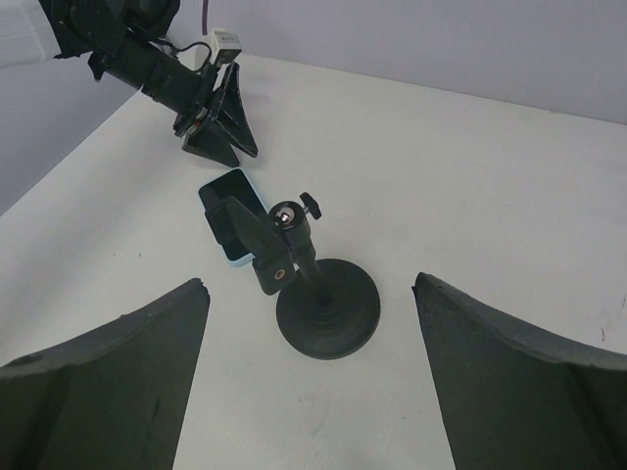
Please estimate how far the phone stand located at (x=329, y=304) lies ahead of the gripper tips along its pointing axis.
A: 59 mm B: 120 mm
B: 120 mm
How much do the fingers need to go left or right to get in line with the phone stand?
Right 17 mm.
